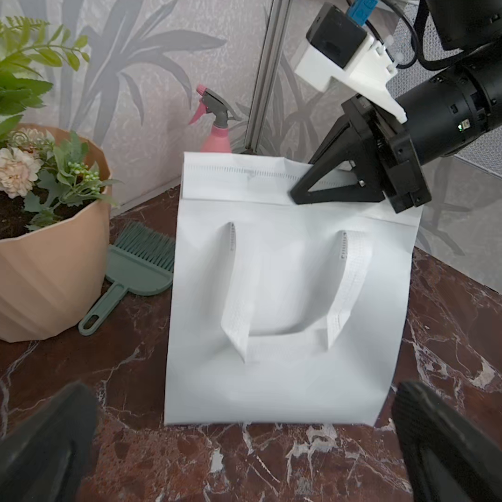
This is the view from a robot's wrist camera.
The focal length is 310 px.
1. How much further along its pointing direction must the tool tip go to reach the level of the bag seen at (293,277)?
7.1 inches.
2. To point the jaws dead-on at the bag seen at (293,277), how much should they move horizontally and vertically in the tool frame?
1.9 inches to the right and 3.6 inches down.
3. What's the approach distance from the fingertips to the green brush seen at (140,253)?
14.4 inches.
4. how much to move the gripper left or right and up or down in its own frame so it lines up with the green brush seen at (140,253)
6.5 inches to the left and 7.2 inches down.
